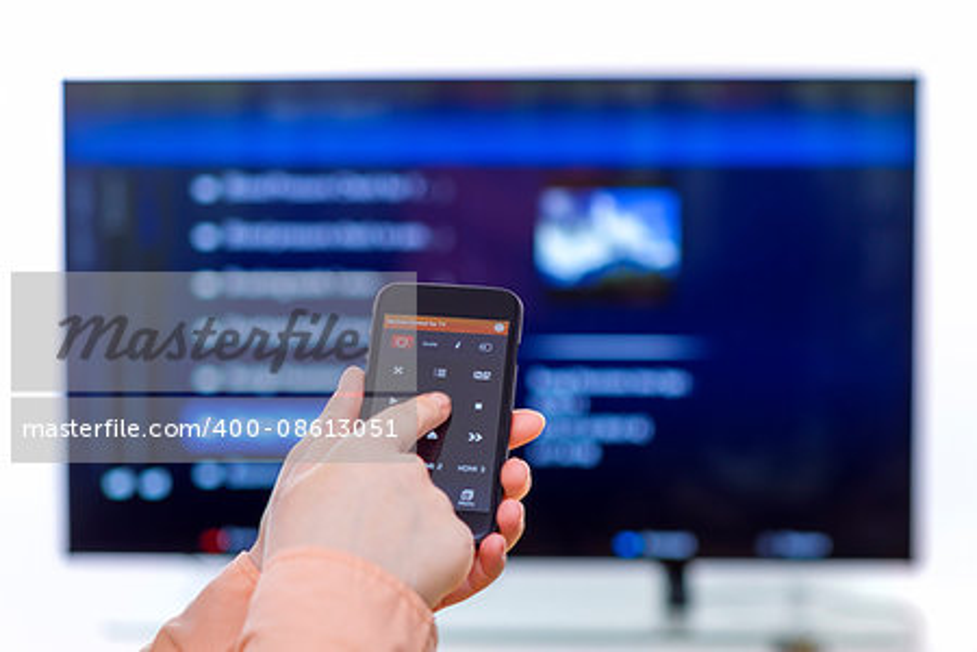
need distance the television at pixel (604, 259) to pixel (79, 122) I'd say 0.69 metres.
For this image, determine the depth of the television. Looks like 2.12 metres.
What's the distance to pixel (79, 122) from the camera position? Pixel (79, 122) sits about 2.13 metres away.
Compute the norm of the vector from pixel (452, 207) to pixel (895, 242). Just about 0.56 metres.
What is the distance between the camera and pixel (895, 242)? I'd say 2.12 metres.
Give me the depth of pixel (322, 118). 2.13 metres, roughly.
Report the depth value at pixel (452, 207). The depth is 2.14 metres.
